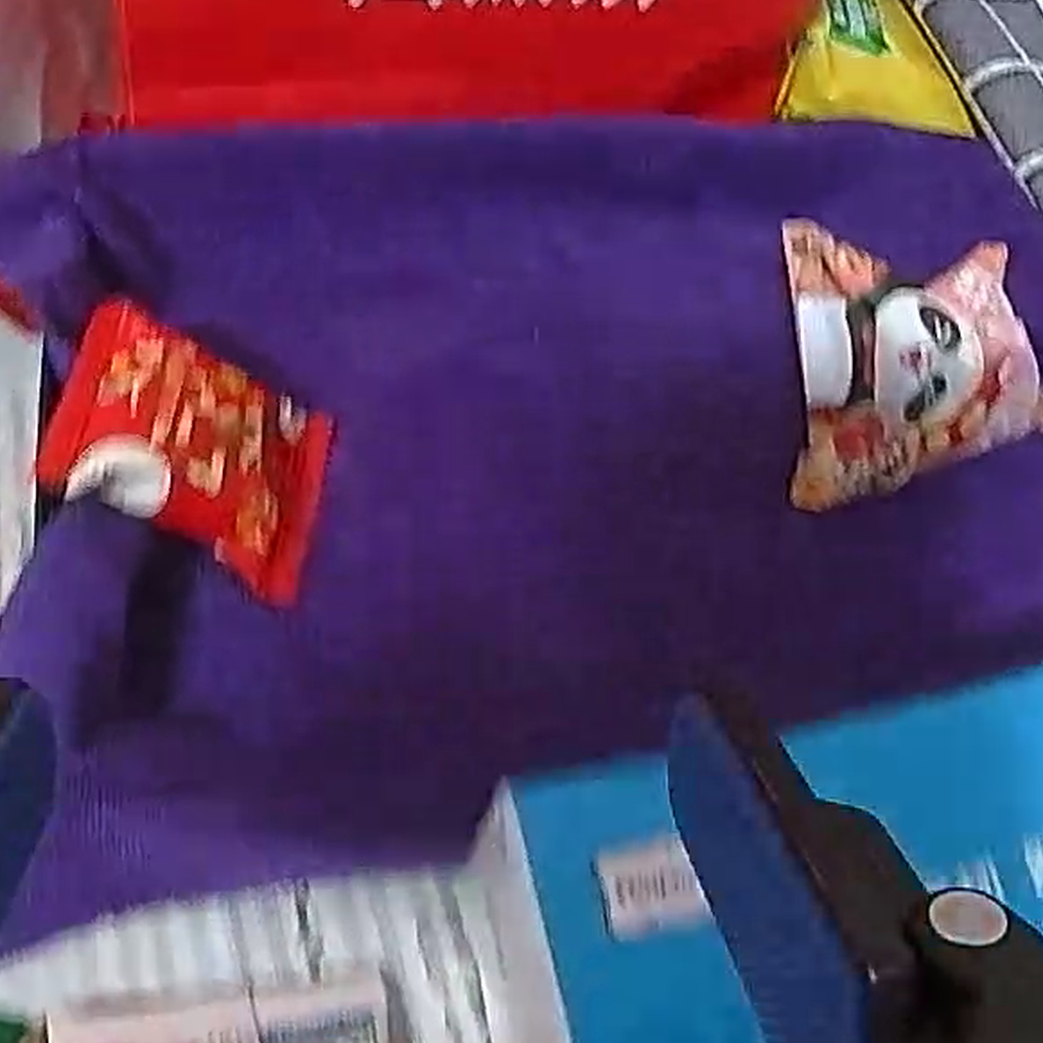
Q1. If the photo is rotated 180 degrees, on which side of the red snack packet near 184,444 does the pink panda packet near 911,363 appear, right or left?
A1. Left

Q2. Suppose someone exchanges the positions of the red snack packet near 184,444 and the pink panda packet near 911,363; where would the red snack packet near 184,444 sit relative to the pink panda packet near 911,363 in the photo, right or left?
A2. Right

